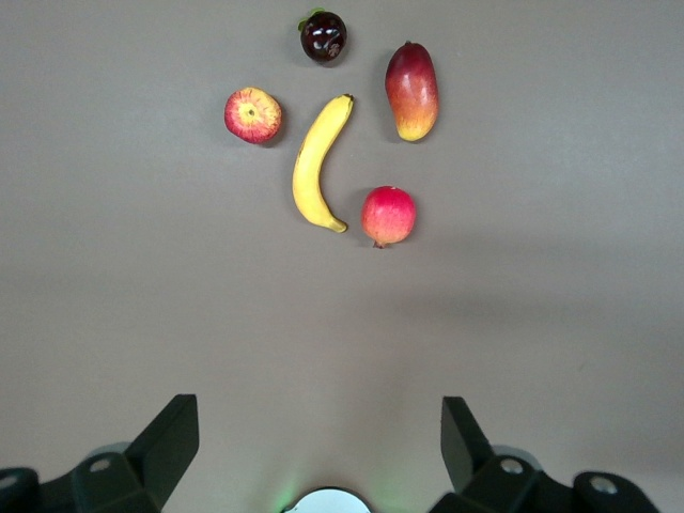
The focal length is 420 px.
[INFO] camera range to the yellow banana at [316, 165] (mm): 576
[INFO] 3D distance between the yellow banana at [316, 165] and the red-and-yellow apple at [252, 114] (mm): 106
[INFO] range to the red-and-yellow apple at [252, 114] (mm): 537
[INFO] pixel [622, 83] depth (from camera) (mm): 572
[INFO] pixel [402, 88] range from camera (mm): 534
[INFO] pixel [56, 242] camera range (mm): 644
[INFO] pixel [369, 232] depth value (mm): 571
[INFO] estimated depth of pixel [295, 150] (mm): 606
